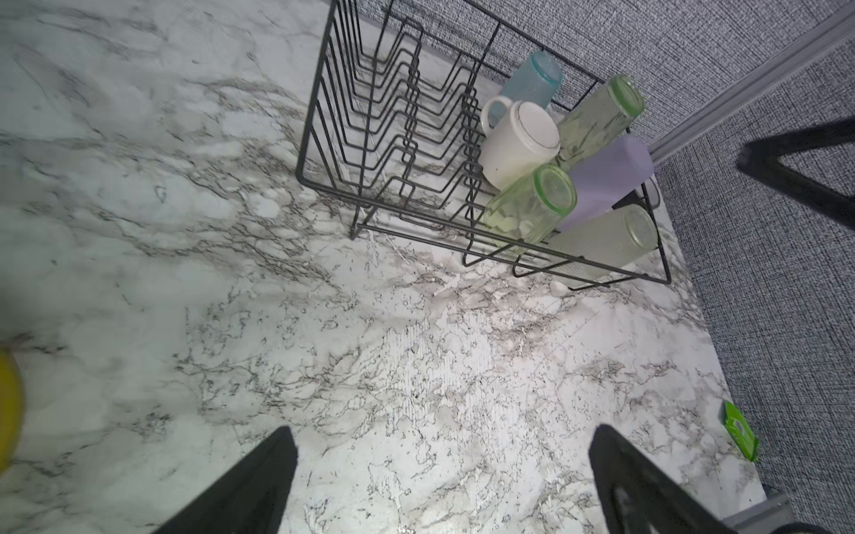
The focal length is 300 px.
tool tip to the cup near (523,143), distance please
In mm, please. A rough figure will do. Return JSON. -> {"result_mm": 335}
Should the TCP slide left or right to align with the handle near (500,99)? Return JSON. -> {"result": "right"}
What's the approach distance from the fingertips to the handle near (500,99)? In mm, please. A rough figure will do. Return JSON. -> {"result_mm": 387}
